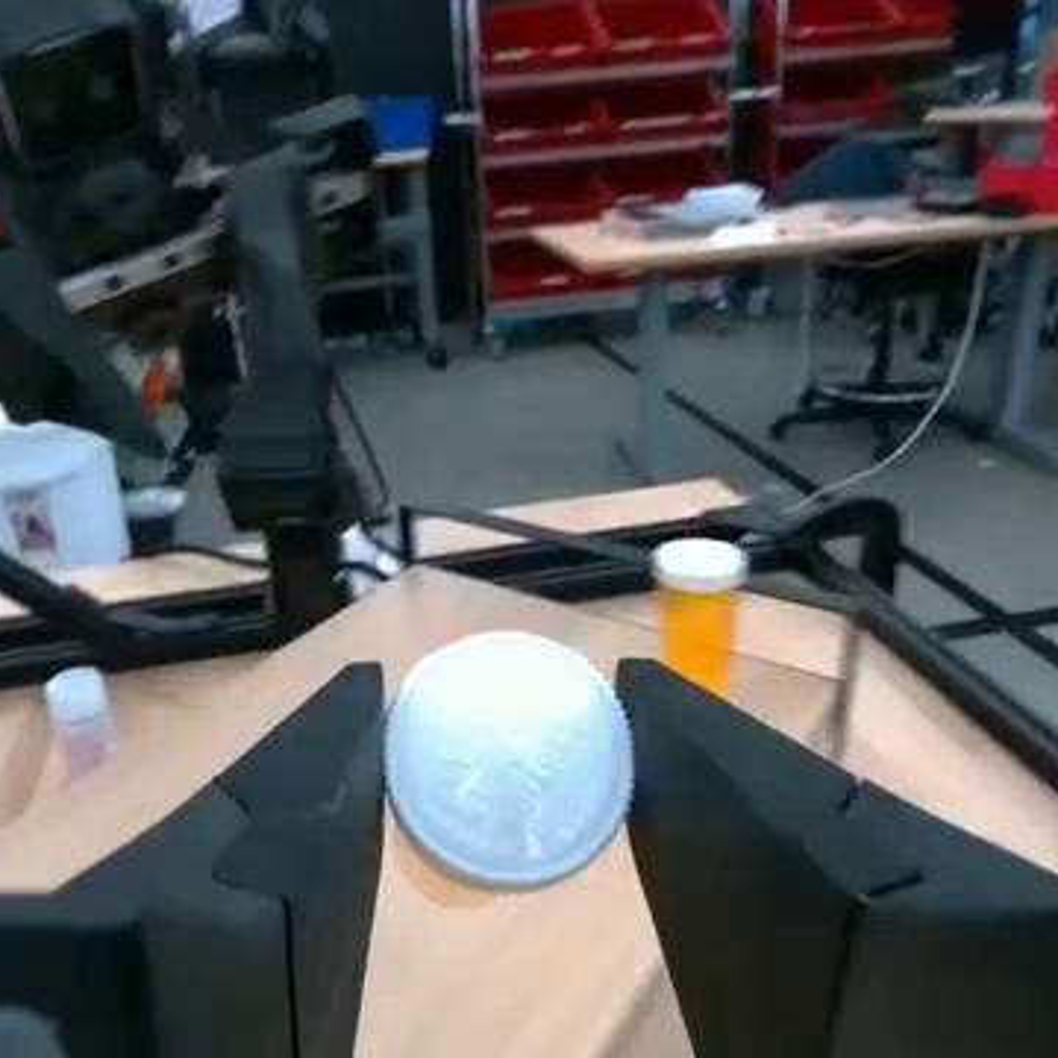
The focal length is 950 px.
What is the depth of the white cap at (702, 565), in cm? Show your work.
True size ~ 3.0 cm
Endpoints: (653, 565), (747, 565)
Size in pixels = 747 - 653 = 94 px
Distance = focal length * true size / size in pixels = 950 * 3.0 / 94 = 30.3 cm
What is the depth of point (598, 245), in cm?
266.6
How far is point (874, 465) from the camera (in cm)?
296.0
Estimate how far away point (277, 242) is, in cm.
30.0
